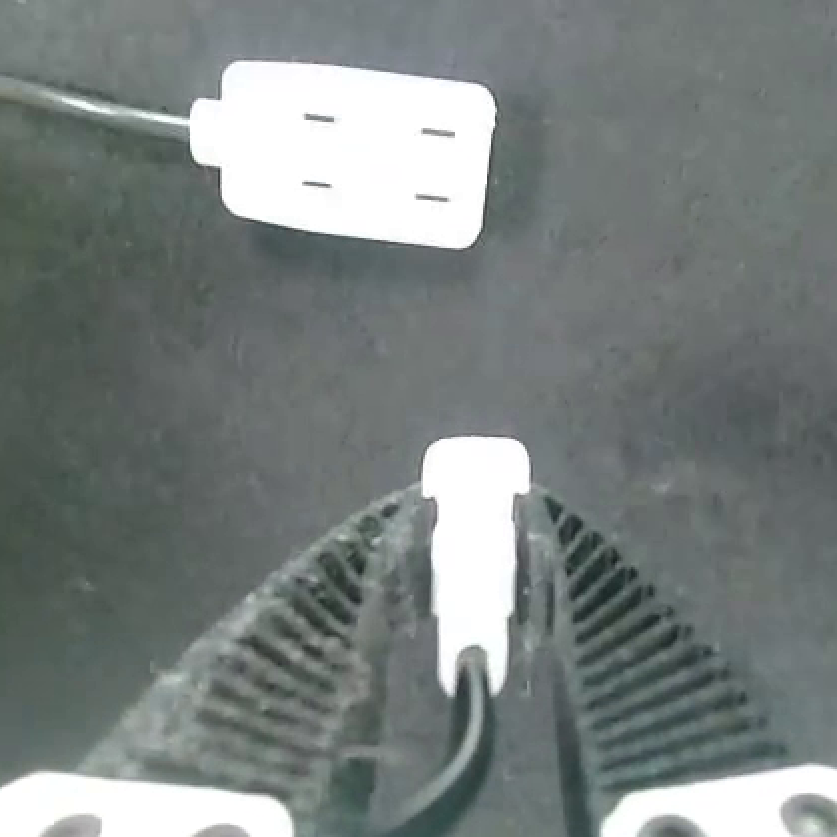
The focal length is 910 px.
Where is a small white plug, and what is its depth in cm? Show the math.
Position in the image: (475, 473)
Edges: (475, 437), (475, 645)
Size in pixels = 645 − 437 = 208 px
True size ≈ 2.9 cm
Distance = focal length × true size / size in pixels = 910 × 2.9 / 208 = 12.7 cm
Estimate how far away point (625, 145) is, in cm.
18.4
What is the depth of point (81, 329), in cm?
19.9
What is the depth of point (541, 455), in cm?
20.6
